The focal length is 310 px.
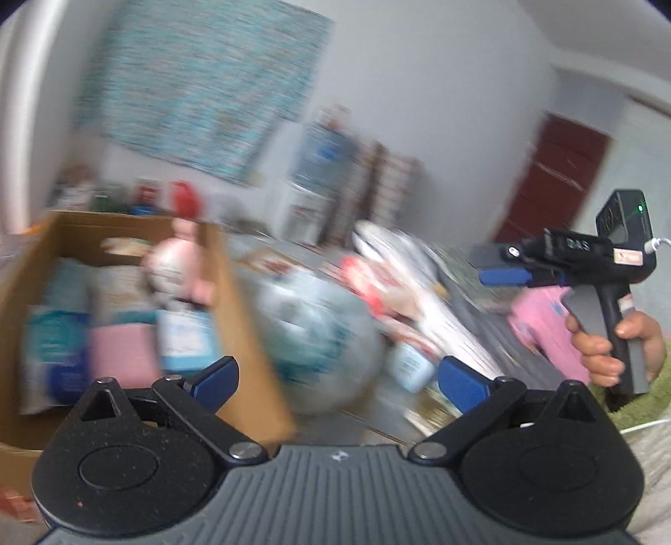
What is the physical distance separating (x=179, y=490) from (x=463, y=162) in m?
2.620

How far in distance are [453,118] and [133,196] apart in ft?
7.344

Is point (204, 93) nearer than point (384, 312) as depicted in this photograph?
No

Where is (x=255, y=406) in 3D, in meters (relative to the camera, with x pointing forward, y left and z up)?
(0.250, 0.072, -0.103)

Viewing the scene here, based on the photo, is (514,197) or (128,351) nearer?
(128,351)

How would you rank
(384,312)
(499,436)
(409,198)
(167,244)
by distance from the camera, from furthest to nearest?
(409,198) > (384,312) > (167,244) > (499,436)

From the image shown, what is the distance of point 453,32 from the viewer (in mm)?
1596

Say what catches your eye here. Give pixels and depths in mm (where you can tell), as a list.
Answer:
- cardboard box (235, 302): 318 mm
- blue-and-white box (185, 340): 343 mm
- water dispenser (323, 167)
- pink plush toy (176, 264): 389 mm
- pink cloth (122, 356): 279 mm
- red door (558, 180): 2221 mm

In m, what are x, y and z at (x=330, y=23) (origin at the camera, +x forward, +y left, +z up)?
(1.374, 0.053, 1.559)

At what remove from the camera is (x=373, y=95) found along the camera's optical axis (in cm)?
172.3

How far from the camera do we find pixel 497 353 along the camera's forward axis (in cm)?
61.4

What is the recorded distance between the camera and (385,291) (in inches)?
24.77

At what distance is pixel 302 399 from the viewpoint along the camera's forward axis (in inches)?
12.89

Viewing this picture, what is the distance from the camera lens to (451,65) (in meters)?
1.746

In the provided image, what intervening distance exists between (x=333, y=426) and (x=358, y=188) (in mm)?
1758

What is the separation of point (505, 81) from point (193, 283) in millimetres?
2811

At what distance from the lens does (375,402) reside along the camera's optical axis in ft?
1.425

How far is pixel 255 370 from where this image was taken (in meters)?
0.263
